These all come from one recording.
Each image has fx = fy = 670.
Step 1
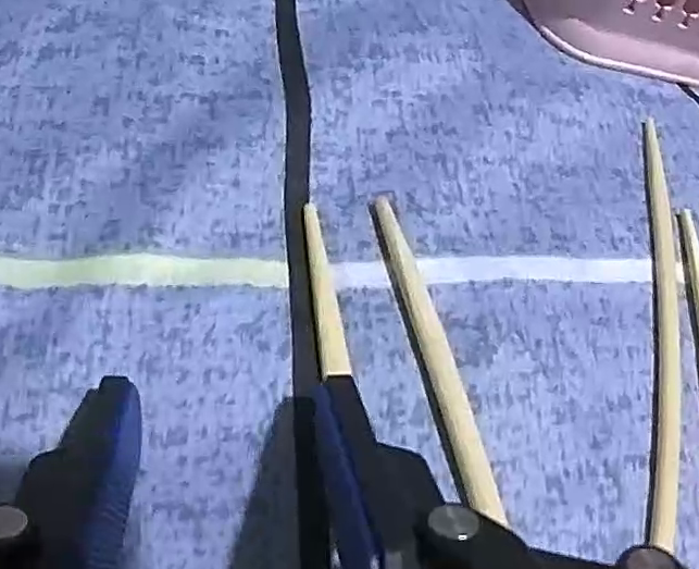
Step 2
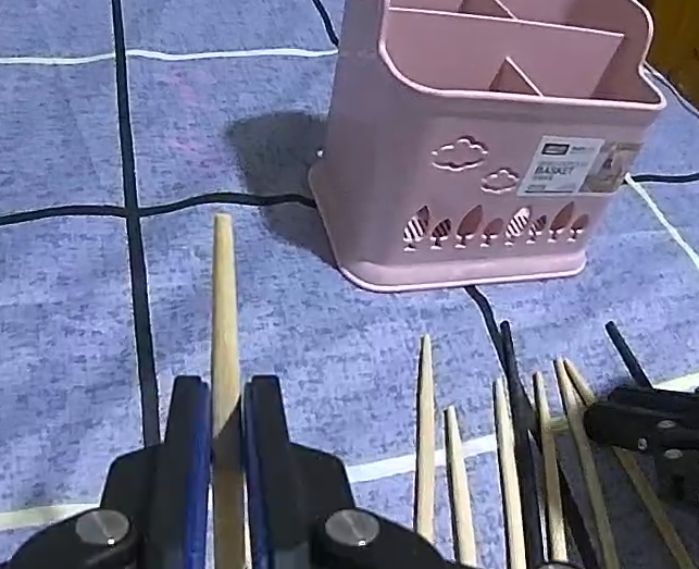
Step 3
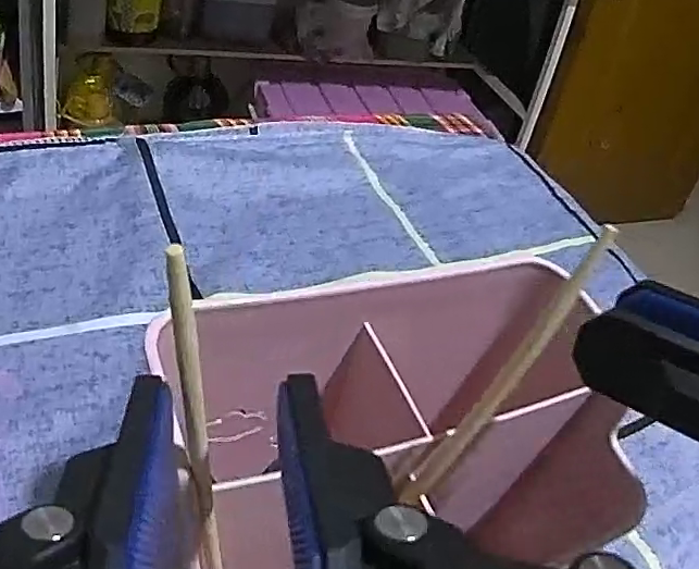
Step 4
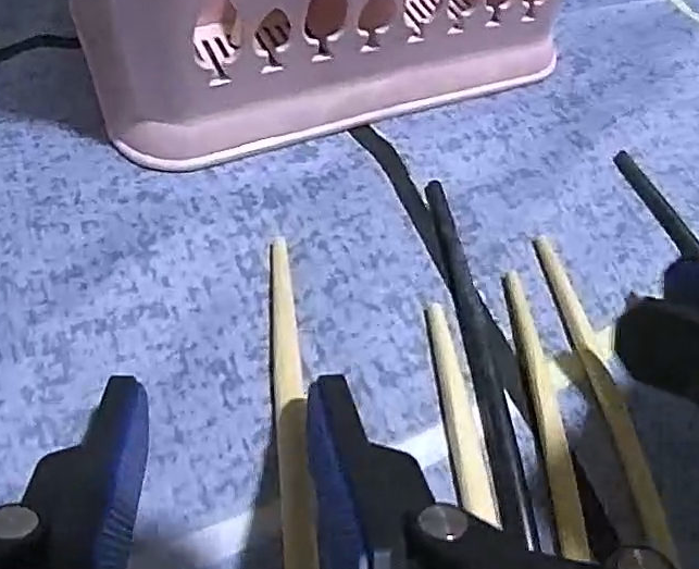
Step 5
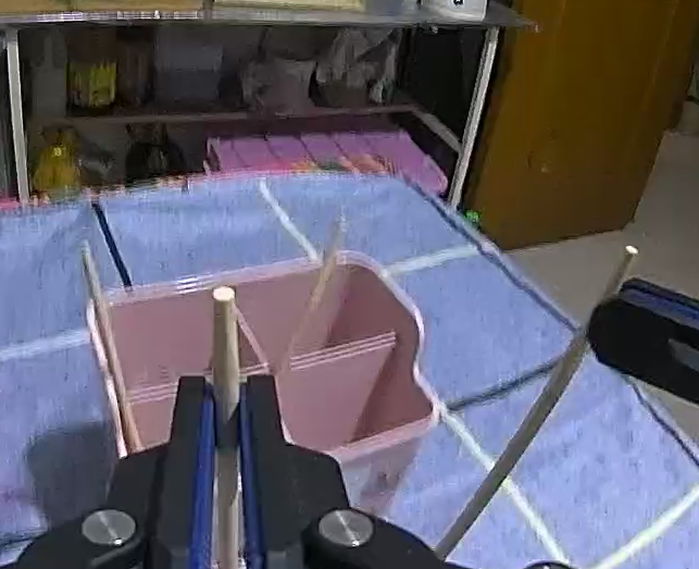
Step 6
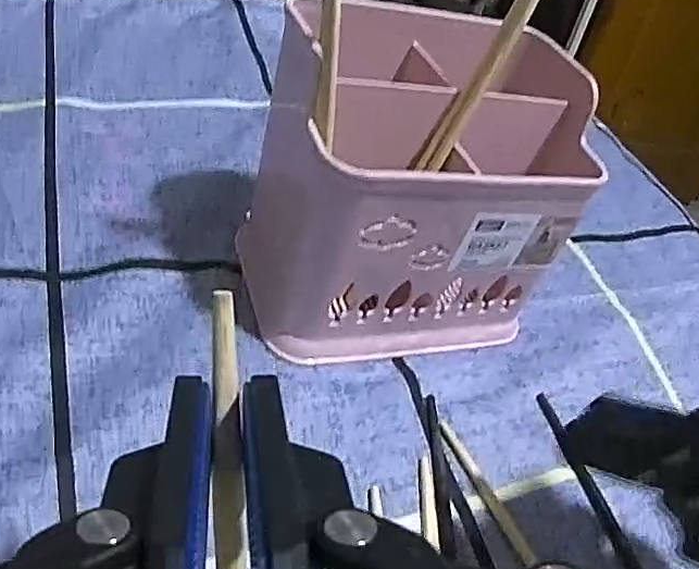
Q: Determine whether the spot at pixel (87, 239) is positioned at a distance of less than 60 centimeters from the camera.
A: Yes
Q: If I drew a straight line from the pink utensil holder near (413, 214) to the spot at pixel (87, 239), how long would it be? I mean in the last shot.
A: 16.9 centimeters
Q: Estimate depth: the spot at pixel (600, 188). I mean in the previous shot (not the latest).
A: 204.6 centimeters
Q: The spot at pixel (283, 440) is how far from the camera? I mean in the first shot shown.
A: 12.9 centimeters
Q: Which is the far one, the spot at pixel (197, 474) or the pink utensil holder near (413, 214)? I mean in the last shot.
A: The pink utensil holder near (413, 214)
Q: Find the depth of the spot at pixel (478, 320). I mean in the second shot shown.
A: 32.0 centimeters
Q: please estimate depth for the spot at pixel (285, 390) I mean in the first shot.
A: 13.4 centimeters
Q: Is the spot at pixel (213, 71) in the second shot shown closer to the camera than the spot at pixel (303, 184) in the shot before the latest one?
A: Yes
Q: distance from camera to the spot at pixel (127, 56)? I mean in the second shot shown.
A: 41.3 centimeters
